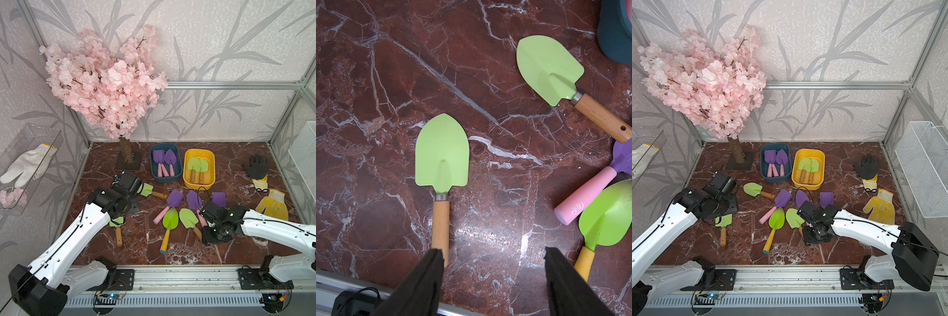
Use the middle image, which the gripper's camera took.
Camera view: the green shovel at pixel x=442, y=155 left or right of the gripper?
Pretty sure it's left.
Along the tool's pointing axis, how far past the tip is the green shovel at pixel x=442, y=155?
16.4cm or so.
